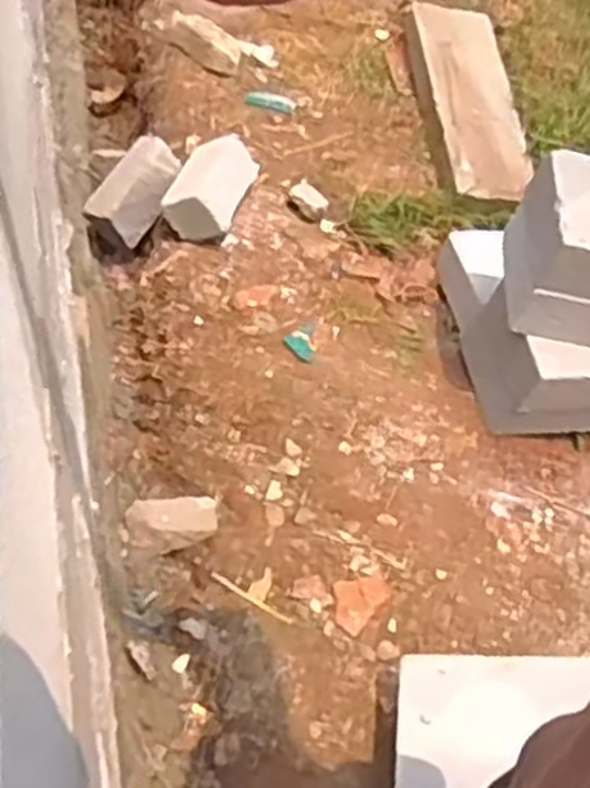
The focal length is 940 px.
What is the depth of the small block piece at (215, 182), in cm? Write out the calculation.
Opposite edges: (242, 141), (180, 238)
True size ≈ 21.8 cm
Apparent size = √((242 − 180)² + (238 − 141)²) = 115 px
Depth = focal length × true size ÷ apparent size = 940 × 21.8 ÷ 115 = 178.2 cm
